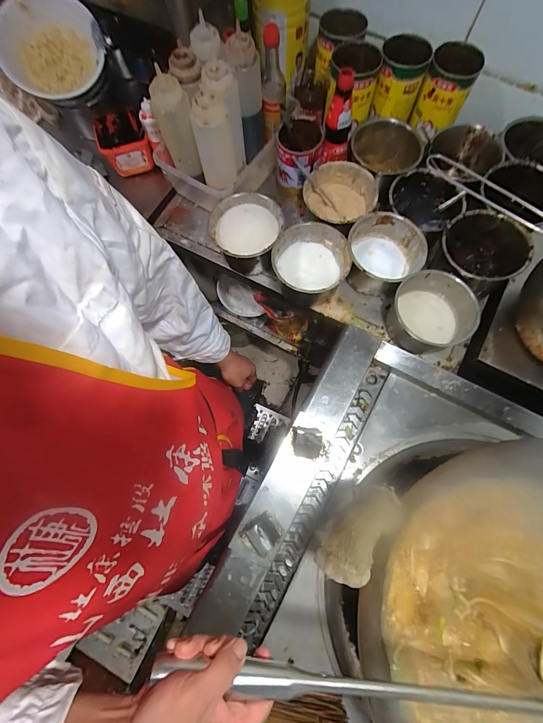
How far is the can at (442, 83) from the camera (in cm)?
64.9
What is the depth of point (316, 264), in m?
0.610
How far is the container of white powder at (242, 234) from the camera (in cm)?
68.3
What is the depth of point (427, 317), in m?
0.570
